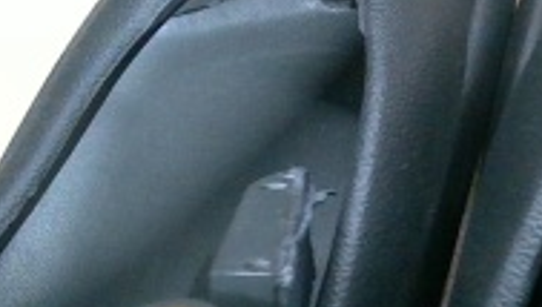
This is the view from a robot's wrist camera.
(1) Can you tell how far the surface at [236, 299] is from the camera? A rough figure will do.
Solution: 0.07 m
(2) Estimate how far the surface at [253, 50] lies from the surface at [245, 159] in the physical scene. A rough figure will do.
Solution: 0.03 m
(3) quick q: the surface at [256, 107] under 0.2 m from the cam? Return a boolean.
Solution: True
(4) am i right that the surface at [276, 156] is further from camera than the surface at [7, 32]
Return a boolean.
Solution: False
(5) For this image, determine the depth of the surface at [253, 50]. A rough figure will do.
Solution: 0.17 m
